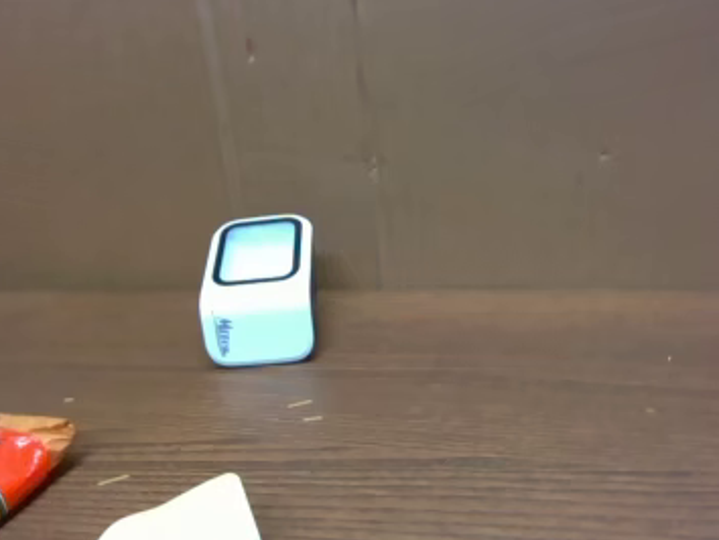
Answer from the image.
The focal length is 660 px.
A gripper closing on the white cube-shaped scanner @ <254, 303> needs an opening of about 8.9 centimetres.
From where the picture was taken, the white cube-shaped scanner @ <254, 303> is about 51.6 centimetres away.
